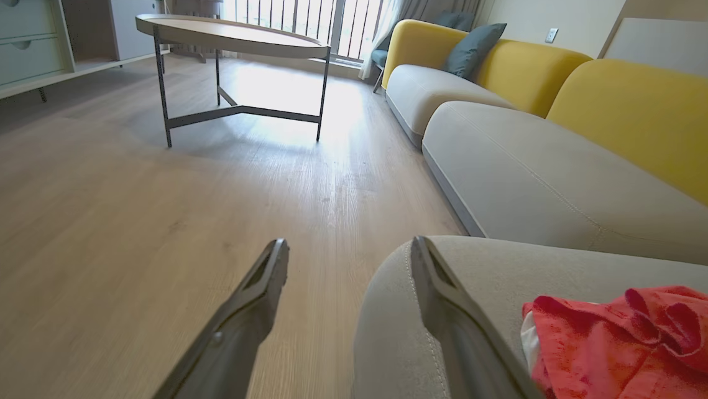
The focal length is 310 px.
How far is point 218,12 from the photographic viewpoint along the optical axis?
2711 millimetres

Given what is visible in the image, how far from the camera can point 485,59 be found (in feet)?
6.808

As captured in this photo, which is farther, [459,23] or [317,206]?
[459,23]

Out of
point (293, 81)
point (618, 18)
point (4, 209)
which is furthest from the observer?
point (293, 81)

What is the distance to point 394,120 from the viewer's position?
83.46 inches

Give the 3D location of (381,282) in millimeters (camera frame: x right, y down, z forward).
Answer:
(38, 113, 424)

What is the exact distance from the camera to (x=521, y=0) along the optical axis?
7.467ft

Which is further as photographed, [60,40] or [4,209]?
[60,40]

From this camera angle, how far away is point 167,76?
2125 millimetres

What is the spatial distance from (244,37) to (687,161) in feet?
4.812

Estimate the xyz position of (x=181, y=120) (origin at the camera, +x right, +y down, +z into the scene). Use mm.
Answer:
(-719, -331, 1254)

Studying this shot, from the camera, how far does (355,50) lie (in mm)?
3319

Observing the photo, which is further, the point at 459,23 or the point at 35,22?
the point at 459,23

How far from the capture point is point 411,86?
183.3cm

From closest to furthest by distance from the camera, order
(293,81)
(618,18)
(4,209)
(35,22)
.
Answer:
(4,209)
(35,22)
(618,18)
(293,81)

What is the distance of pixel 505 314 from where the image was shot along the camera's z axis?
1.024 ft

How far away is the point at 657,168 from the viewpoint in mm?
926

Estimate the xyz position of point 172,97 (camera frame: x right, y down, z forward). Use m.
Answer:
(-1.085, -0.611, 1.788)

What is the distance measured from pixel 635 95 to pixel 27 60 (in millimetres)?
2309

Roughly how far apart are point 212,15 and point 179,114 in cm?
168.1

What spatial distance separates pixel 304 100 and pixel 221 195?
1.326 meters

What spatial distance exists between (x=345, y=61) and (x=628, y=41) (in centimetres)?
241.0

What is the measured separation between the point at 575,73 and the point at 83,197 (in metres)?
1.967
